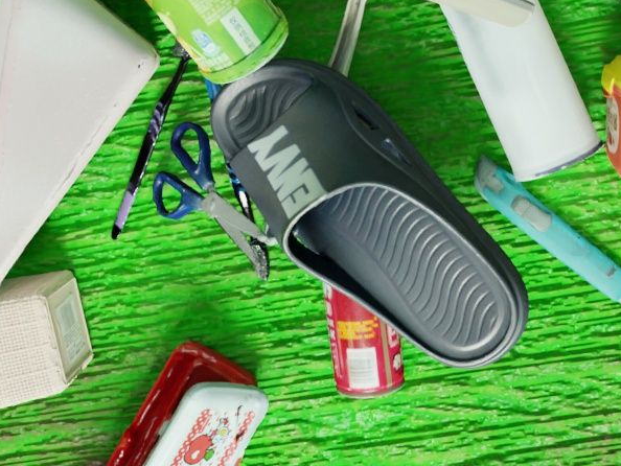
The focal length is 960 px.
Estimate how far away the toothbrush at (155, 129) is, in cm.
74.5
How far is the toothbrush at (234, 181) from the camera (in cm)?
73.9
